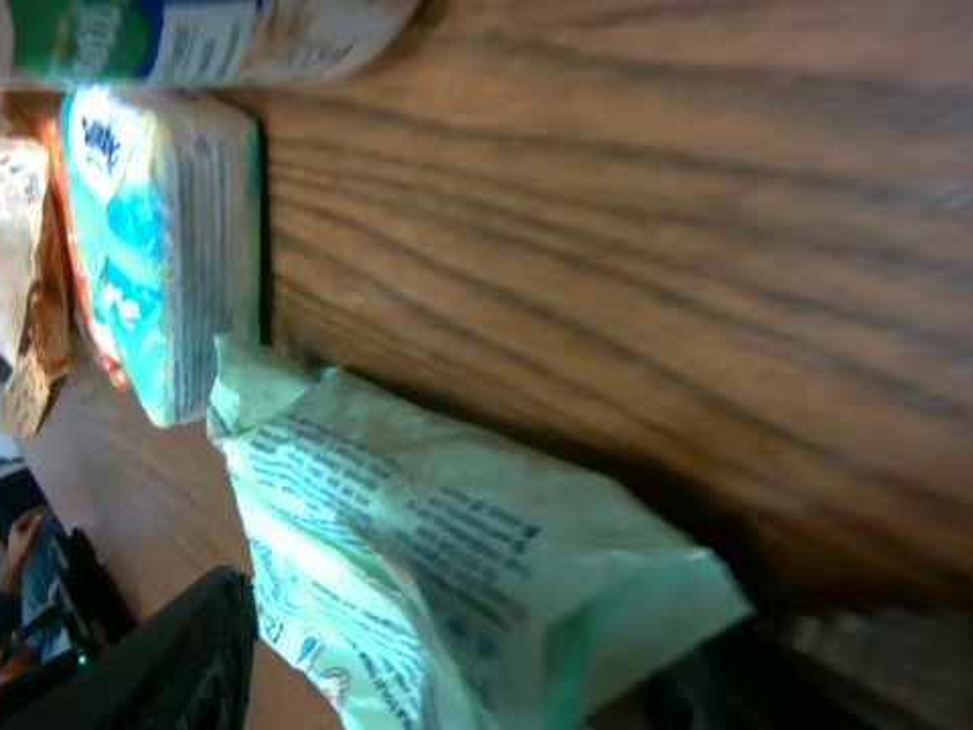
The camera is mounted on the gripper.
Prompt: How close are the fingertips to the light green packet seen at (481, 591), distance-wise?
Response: That's about 2 cm.

